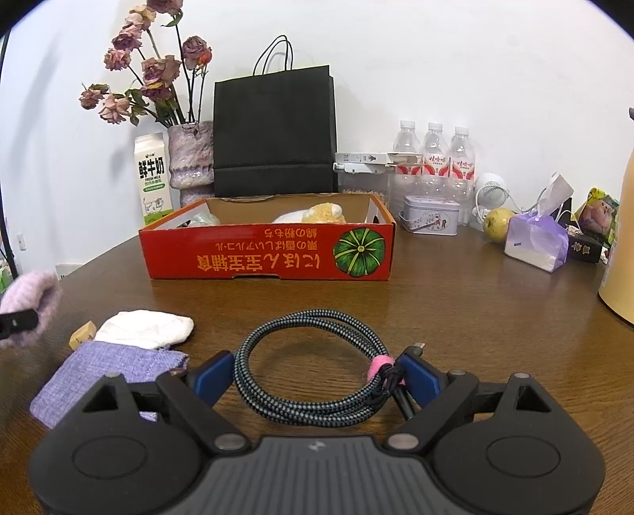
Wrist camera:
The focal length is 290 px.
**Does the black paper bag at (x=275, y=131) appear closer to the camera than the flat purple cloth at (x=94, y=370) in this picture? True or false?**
False

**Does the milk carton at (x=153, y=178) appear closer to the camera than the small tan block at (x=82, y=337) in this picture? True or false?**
False

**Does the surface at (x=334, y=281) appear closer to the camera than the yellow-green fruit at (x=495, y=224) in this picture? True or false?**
True

